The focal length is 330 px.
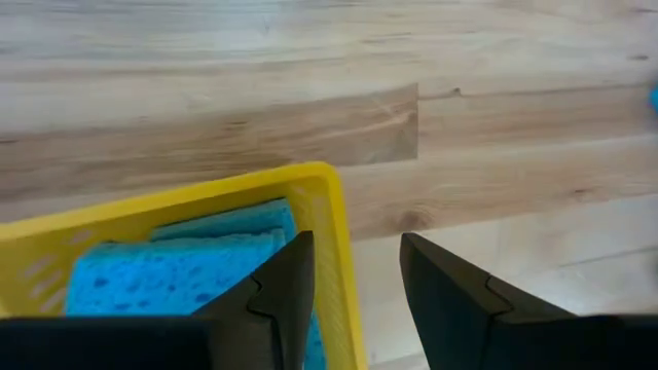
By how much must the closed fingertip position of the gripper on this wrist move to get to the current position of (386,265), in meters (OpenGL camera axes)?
(0.022, -0.027, -0.087)

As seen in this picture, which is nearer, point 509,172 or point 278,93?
point 278,93

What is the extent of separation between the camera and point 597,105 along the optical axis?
8.26 inches

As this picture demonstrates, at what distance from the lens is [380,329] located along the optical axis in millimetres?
207

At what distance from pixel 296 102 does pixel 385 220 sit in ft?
0.267

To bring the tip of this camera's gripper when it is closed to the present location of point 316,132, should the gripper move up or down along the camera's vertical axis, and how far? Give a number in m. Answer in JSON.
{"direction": "up", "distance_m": 0.047}

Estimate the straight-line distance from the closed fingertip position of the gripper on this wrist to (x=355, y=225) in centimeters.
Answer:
7.6

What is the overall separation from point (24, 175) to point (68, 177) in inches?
0.64

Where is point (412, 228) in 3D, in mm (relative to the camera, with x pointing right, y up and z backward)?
(48, -24, -196)

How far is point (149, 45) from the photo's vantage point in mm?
141

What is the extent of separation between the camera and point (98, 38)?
13.6 centimetres

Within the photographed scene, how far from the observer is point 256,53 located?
6.01 inches

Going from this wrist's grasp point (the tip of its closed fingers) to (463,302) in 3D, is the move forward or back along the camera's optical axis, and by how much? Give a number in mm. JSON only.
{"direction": "back", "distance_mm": 44}

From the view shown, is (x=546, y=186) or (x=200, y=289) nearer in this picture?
(x=200, y=289)

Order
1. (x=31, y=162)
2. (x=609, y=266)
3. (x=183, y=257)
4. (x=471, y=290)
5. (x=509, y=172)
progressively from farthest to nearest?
1. (x=609, y=266)
2. (x=509, y=172)
3. (x=31, y=162)
4. (x=183, y=257)
5. (x=471, y=290)

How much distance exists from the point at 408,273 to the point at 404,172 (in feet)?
0.320

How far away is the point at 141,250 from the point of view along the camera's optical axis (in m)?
0.114

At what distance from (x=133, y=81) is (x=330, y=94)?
8.8 cm

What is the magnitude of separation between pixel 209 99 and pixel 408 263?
0.376 ft

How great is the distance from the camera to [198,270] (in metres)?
0.113

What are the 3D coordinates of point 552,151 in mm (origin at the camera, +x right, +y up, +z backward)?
(140, 23, -209)

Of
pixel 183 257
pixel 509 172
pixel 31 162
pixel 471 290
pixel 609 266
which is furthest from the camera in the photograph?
pixel 609 266

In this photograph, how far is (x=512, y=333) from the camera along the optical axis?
5.2 cm

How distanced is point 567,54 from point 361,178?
0.145m

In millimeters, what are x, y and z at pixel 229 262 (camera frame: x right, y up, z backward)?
(-35, -26, -116)

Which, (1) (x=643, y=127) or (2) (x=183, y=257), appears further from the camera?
(1) (x=643, y=127)

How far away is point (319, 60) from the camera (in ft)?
0.526
